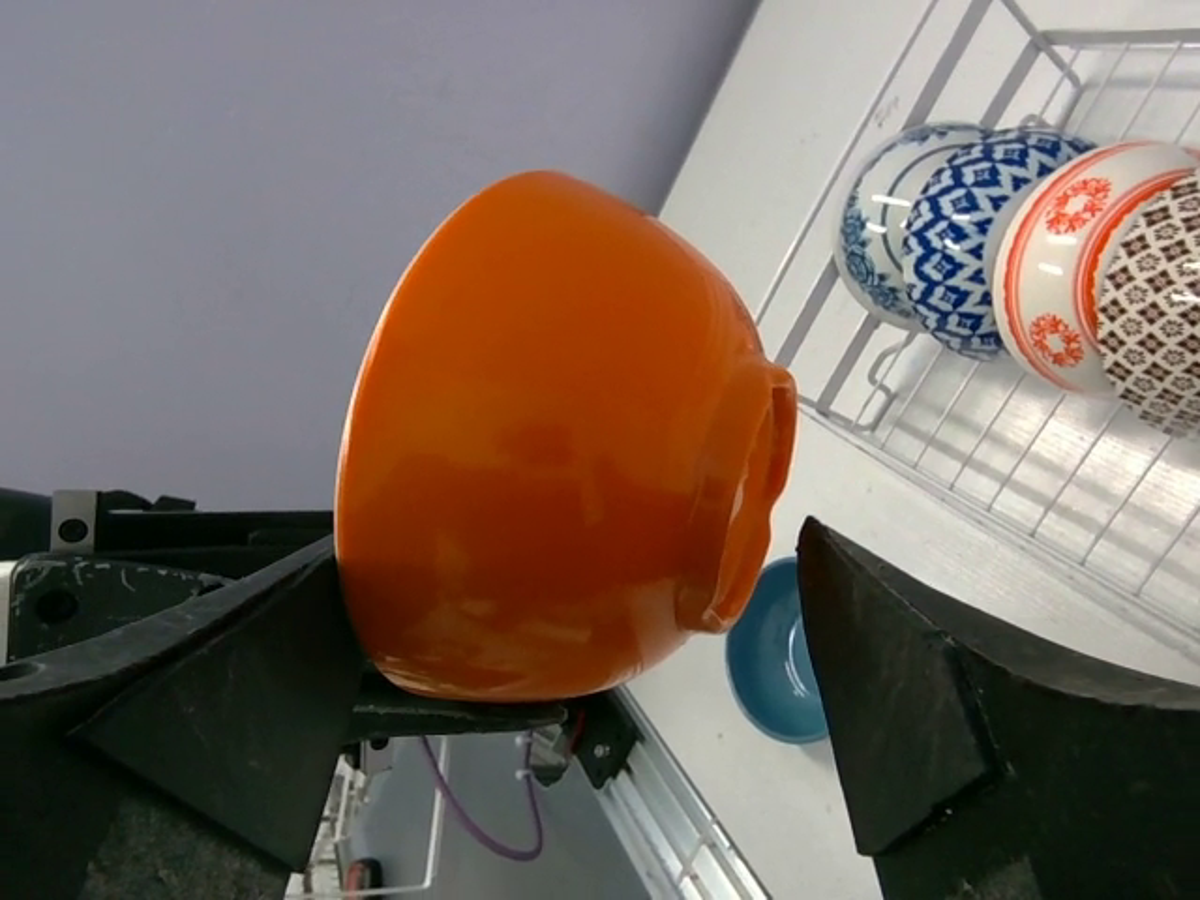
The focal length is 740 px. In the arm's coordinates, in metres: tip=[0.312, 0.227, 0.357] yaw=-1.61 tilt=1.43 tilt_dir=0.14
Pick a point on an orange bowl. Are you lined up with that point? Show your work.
Orange bowl: at (572, 417)
Where the gripper would land if lowered straight down: (1198, 695)
Offset right in the image ≈ 0.030 m (measured in the arm's xy plane; from this camera angle, the point appears left of the landing spot)
Offset up in the image ≈ 0.006 m
Image right, in the arm's axes = (cos(yaw), sin(yaw)) = (cos(-1.61), sin(-1.61)) = (-0.039, -0.999)
Image up, in the arm's axes = (-sin(yaw), cos(yaw)) = (0.999, -0.039)
Move = offset right × image right + offset up × image up = 0.030 × (-0.039, -0.999) + 0.006 × (0.999, -0.039) = (0.005, -0.030) m
Target = tip + move = (0.312, 0.227) + (0.005, -0.030) = (0.317, 0.197) m
Length of the move = √(0.005² + (-0.030)²) = 0.030 m
Lined up (within 0.02 m)? 0.030 ≥ 0.02, so no
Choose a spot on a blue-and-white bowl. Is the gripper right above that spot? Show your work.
Blue-and-white bowl: at (977, 188)
Where the gripper would land if lowered straight down: (1198, 695)
Offset right in the image ≈ 0.020 m (measured in the arm's xy plane; from this camera angle, the point appears left of the landing spot)
Offset up in the image ≈ 0.210 m
Image right, in the arm's axes = (cos(yaw), sin(yaw)) = (cos(-1.61), sin(-1.61)) = (-0.039, -0.999)
Image up, in the arm's axes = (-sin(yaw), cos(yaw)) = (0.999, -0.039)
Move = offset right × image right + offset up × image up = 0.020 × (-0.039, -0.999) + 0.210 × (0.999, -0.039) = (0.209, -0.028) m
Target = tip + move = (0.312, 0.227) + (0.209, -0.028) = (0.521, 0.199) m
Length of the move = √(0.209² + (-0.028)²) = 0.211 m
Lined up (within 0.02 m)? 0.211 ≥ 0.02, so no
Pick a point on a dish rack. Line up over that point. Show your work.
Dish rack: at (1060, 473)
Where the gripper would land if lowered straight down: (1198, 695)
Offset right in the image ≈ -0.029 m
Offset up in the image ≈ 0.122 m
Image right, in the arm's axes = (cos(yaw), sin(yaw)) = (cos(-1.61), sin(-1.61)) = (-0.039, -0.999)
Image up, in the arm's axes = (-sin(yaw), cos(yaw)) = (0.999, -0.039)
Move = offset right × image right + offset up × image up = -0.029 × (-0.039, -0.999) + 0.122 × (0.999, -0.039) = (0.123, 0.024) m
Target = tip + move = (0.312, 0.227) + (0.123, 0.024) = (0.435, 0.251) m
Length of the move = √(0.123² + 0.024²) = 0.125 m
Lined up to begin with (within 0.02 m)? 0.125 ≥ 0.02, so no
